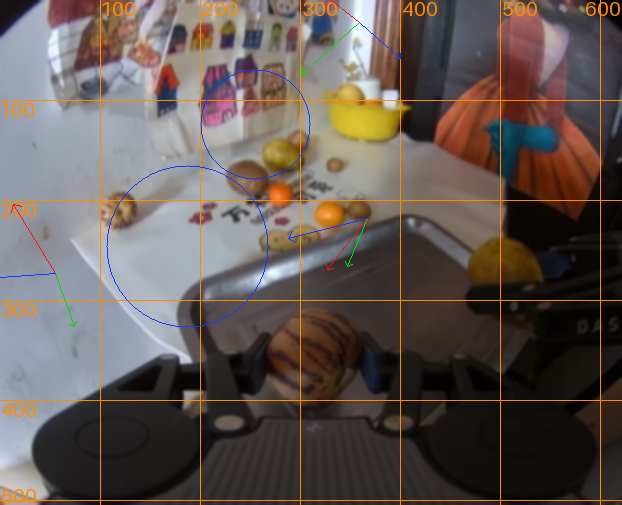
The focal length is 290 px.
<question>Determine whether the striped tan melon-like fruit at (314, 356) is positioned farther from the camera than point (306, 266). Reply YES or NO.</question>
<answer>NO</answer>
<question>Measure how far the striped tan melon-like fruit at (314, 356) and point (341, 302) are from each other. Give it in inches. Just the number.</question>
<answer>5.3</answer>
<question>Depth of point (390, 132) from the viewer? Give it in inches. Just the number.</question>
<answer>24.4</answer>
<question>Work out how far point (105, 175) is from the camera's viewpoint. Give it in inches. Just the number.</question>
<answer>12.5</answer>
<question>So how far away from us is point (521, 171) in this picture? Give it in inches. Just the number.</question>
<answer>28.8</answer>
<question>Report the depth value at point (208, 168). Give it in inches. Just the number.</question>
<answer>18.5</answer>
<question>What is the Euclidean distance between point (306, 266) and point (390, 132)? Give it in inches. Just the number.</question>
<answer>20.2</answer>
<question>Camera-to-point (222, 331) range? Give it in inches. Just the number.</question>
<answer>8.4</answer>
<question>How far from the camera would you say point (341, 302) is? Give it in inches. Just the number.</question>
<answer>9.8</answer>
